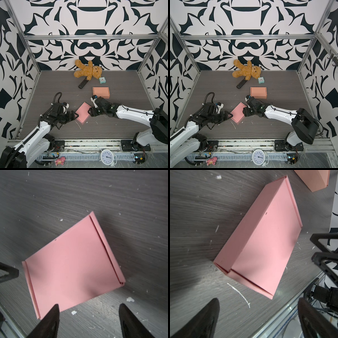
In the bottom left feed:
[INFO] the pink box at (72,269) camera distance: 0.14 m.
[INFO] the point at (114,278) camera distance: 0.12 m.
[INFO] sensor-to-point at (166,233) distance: 0.13 m.
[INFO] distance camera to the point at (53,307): 0.09 m.
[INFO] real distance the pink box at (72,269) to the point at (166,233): 0.15 m.
